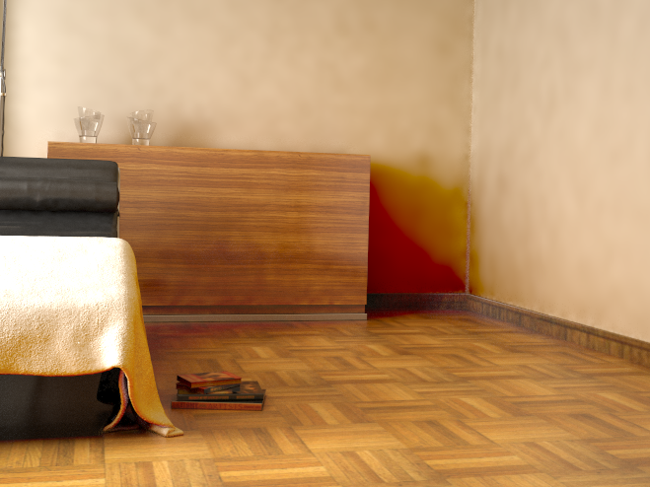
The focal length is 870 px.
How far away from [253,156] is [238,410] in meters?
2.07

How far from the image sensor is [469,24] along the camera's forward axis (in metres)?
5.28

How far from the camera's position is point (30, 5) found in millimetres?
4630

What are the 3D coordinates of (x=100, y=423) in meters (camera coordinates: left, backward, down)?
(0.64, -2.53, 0.51)

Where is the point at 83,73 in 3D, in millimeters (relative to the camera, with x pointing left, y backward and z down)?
(1324, -4722, -932)

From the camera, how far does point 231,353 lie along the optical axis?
3675mm

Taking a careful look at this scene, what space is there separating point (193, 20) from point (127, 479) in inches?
132

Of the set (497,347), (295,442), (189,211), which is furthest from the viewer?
(189,211)

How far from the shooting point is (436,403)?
2.88m

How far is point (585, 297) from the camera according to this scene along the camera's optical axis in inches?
162

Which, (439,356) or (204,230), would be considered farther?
(204,230)

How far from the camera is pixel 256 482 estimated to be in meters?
2.06

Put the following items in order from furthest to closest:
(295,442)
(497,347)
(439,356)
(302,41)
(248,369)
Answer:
(302,41)
(497,347)
(439,356)
(248,369)
(295,442)

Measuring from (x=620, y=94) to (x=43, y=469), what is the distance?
2868 mm

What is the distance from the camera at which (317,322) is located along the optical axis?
15.2ft

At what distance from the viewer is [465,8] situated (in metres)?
5.27

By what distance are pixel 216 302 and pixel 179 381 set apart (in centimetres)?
173

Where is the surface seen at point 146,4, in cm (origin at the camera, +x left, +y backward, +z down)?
(100, -478, -134)

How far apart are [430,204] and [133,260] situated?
2888 mm

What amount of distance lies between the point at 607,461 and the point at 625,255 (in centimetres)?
169

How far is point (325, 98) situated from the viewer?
5.08 meters

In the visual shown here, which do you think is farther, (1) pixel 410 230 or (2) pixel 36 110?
(1) pixel 410 230

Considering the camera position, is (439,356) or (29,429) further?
(439,356)
